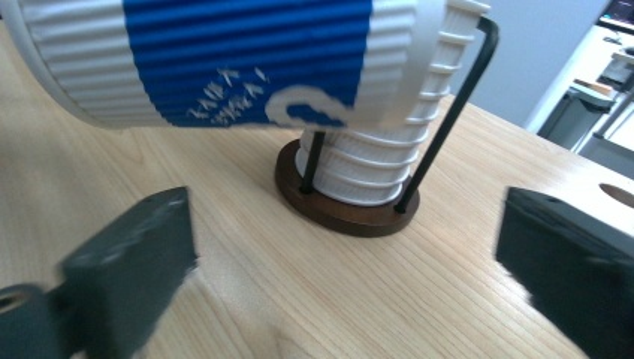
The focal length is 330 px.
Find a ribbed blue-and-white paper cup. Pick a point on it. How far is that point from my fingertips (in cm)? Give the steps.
Where the fingertips would meet: at (342, 198), depth ≈ 11.2 cm
Ribbed blue-and-white paper cup: at (141, 63), depth ≈ 7.7 cm
Ahead = object depth - fingertip depth = 7.7 - 11.2 = -3.5 cm
Right of the fingertips ≈ -5.0 cm
Down from the fingertips ≈ -3.4 cm
Straight-line distance = sqrt(ahead^2 + right^2 + down^2) = sqrt((-3.5)^2 + (-5.0)^2 + (-3.4)^2) = 7.0 cm
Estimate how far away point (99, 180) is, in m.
0.187
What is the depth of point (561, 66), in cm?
141.6
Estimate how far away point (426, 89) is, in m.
0.169
